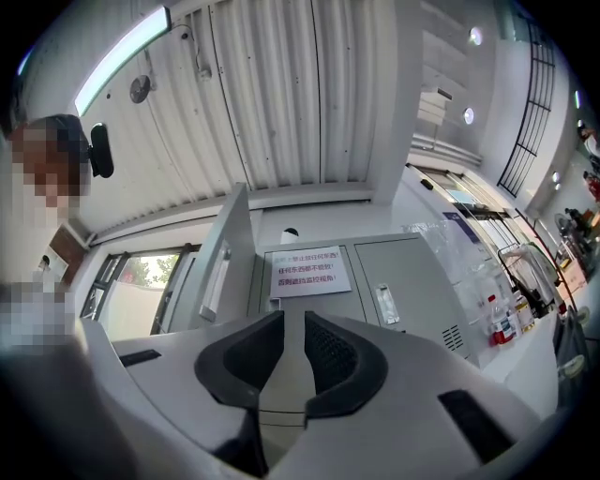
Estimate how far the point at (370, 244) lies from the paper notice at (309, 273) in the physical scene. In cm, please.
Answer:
Around 22.7 cm.
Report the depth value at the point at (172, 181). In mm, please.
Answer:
Around 1197 mm.
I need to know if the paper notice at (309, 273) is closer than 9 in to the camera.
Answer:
No.
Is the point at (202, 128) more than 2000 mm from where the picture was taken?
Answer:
No.
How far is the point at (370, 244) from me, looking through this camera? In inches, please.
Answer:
Around 17.2 in.
